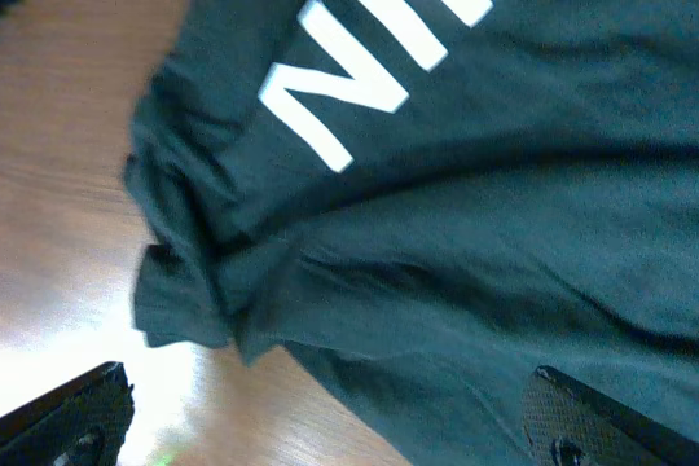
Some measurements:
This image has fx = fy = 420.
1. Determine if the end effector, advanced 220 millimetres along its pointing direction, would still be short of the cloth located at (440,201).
No
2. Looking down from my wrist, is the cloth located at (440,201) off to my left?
No
